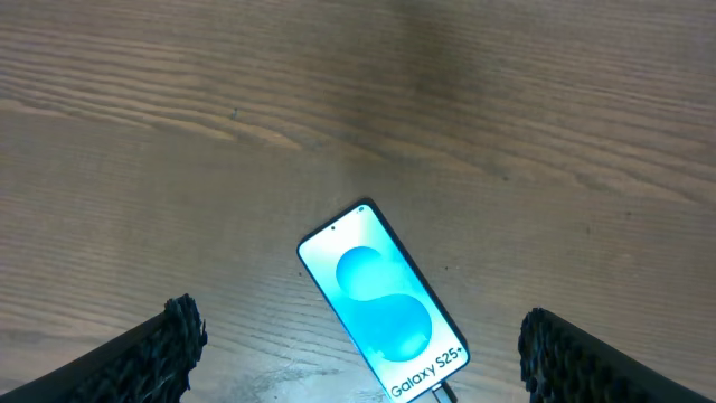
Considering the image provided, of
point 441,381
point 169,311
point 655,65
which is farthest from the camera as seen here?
point 655,65

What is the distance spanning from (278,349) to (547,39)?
36.1cm

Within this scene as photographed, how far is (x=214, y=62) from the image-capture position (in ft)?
1.083

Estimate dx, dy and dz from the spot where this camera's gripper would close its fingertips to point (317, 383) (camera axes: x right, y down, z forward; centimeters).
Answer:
(-3.5, 11.7, 20.6)

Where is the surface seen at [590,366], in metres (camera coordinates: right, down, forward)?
(0.046, 0.033, 0.073)

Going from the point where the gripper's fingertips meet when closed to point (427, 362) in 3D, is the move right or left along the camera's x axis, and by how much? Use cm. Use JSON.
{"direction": "right", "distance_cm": 5.5}

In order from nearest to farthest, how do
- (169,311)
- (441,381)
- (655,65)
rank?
(169,311) → (441,381) → (655,65)

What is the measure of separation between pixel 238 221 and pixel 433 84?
0.209 metres

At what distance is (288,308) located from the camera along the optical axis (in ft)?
1.008

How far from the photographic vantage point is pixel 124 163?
32.2 cm

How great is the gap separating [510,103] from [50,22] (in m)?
0.431

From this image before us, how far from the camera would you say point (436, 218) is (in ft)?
1.024

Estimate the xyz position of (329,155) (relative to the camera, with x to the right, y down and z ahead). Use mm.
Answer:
(-27, -41, 319)

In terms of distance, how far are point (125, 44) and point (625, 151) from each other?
0.462 metres

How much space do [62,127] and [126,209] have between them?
0.329 feet

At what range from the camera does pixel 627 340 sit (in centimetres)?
29.9

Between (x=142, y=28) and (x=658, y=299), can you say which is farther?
(x=142, y=28)

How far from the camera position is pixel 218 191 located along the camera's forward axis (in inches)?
12.52

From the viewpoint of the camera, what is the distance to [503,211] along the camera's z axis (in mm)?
311

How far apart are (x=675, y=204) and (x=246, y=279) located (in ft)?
1.224

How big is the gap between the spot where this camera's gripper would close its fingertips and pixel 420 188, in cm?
23.0

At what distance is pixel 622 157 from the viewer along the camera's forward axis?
31.4cm

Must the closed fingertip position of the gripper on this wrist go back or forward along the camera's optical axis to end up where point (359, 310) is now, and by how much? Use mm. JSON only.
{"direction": "forward", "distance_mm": 203}

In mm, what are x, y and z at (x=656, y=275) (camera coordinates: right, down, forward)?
(249, 62, 303)

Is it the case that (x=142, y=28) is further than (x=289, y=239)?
Yes

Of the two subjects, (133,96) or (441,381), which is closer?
(441,381)

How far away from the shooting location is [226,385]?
0.302 metres
